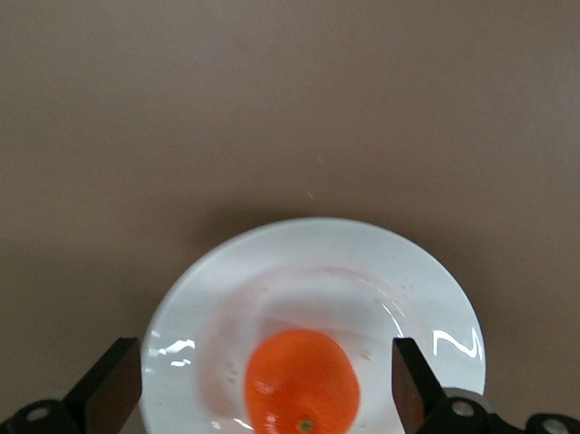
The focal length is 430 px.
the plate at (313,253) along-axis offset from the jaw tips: 11.3 centimetres
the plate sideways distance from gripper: right 2.2 centimetres
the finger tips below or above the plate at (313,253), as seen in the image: below
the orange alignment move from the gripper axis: right 1.5 centimetres, then down 6.6 centimetres
